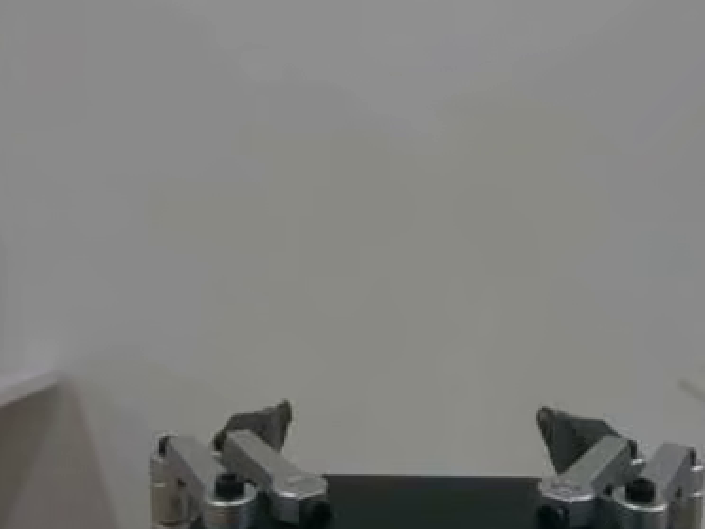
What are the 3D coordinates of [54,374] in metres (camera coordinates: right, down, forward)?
(-0.325, 0.121, 0.702)

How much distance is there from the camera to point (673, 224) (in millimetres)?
619

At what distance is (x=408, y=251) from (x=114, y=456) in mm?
393

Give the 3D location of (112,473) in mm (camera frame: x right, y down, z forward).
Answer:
(-263, 230, 700)

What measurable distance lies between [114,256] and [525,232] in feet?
1.445

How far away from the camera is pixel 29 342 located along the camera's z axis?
710mm

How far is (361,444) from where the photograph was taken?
0.661 m

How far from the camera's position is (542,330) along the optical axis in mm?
636

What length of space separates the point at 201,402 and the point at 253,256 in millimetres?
168

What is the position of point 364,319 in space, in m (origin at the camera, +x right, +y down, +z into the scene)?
(0.014, 0.058, 0.658)

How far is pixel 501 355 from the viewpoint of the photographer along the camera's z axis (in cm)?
64.1

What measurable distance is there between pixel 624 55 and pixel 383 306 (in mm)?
356

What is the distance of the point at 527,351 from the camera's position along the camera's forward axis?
0.638m

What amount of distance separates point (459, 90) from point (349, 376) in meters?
0.319

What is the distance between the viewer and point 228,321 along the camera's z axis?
678 millimetres

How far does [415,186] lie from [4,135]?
0.455m

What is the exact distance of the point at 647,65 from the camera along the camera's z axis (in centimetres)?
62.1

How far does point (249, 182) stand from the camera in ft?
2.204
